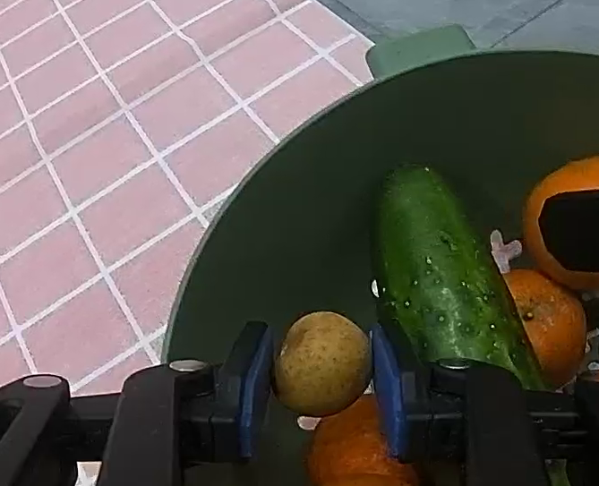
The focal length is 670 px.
**Question:** Find the distance between point (386, 214) and the camera. I need it in centimeters. Tell me briefly.
**Answer:** About 19.6cm from the camera.

**Question:** Which has more distance from the camera: point (193, 159) or point (371, 112)? Tell me briefly.
**Answer:** Point (193, 159).

**Question:** Would you say point (110, 116) is behind point (536, 139), depth-wise, from the camera's view? True or false?
**Answer:** true

**Question:** point (529, 328) or point (277, 80) nearer to camera
Tell me briefly.
**Answer:** It looks like point (529, 328) is nearer.

